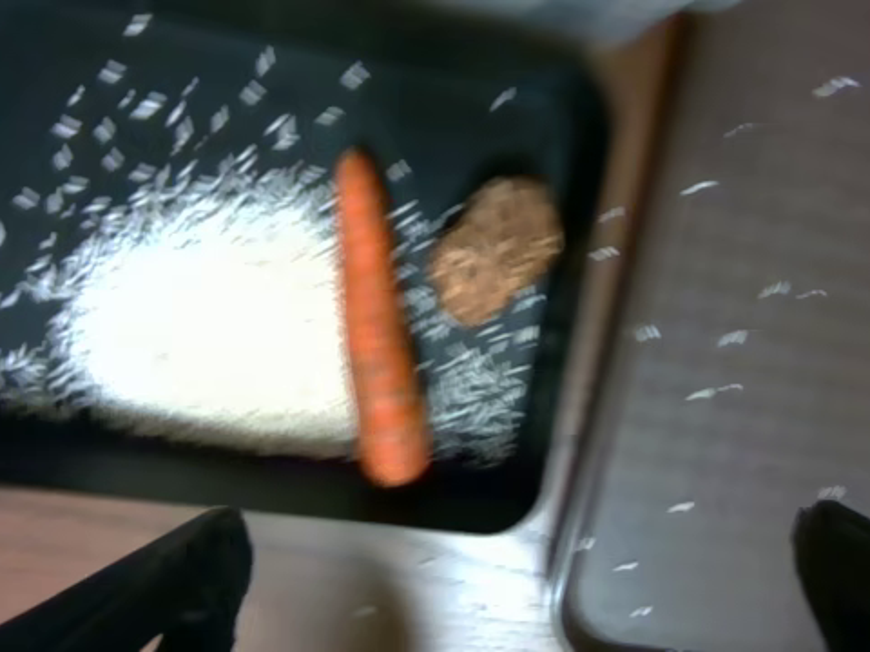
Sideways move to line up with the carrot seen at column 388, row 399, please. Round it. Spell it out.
two inches left
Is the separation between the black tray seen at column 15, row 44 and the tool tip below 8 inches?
no
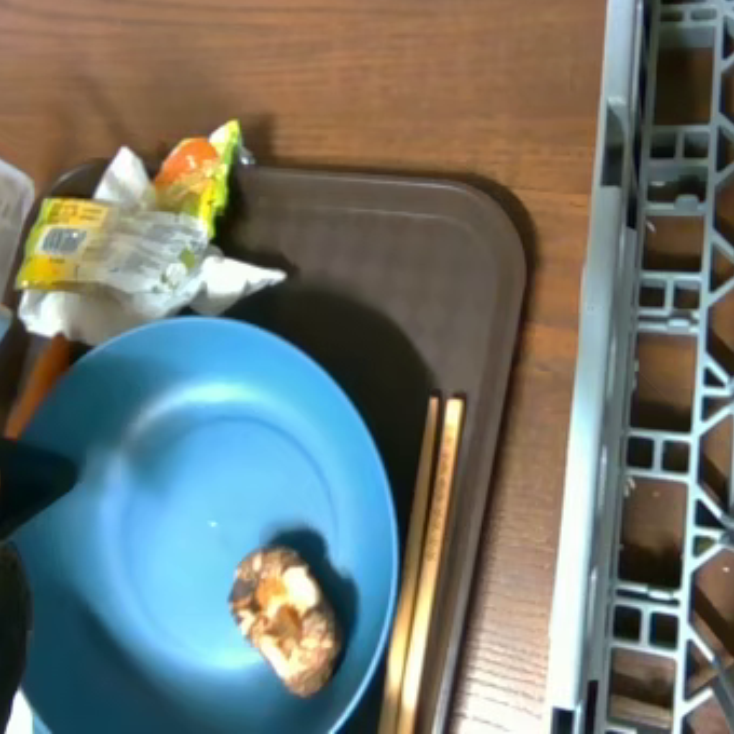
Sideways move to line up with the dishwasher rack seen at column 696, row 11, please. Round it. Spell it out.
five inches right
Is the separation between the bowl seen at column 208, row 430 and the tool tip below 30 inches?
yes
